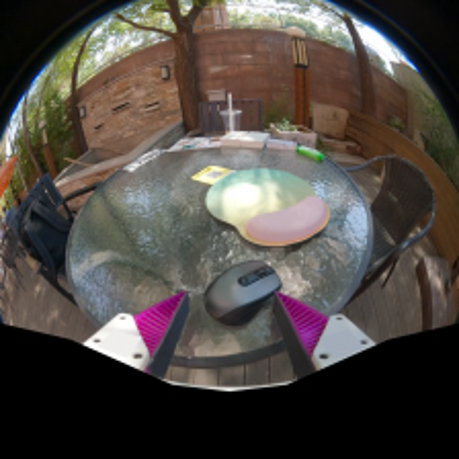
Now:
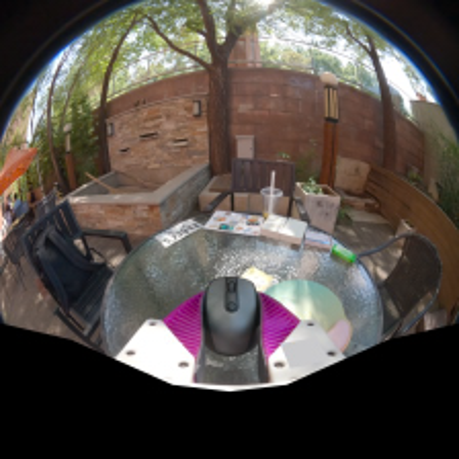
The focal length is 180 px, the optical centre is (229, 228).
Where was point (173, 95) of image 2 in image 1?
[140, 66]
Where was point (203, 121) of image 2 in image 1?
[173, 83]
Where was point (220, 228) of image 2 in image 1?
[183, 148]
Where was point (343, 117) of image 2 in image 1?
[316, 67]
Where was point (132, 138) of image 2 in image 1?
[104, 113]
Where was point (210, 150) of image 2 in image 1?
[182, 108]
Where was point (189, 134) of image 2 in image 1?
[160, 97]
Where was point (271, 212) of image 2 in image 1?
[232, 129]
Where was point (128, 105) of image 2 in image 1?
[97, 85]
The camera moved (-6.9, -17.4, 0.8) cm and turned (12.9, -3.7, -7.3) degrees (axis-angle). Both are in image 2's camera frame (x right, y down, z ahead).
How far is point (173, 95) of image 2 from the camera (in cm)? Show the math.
In image 1: (140, 66)
Lens distortion: too large to triangulate
Depth by eye ~ 271.7 cm
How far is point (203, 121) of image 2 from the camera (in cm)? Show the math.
In image 1: (173, 83)
Lens distortion: too large to triangulate
Depth by eye ~ 285.7 cm
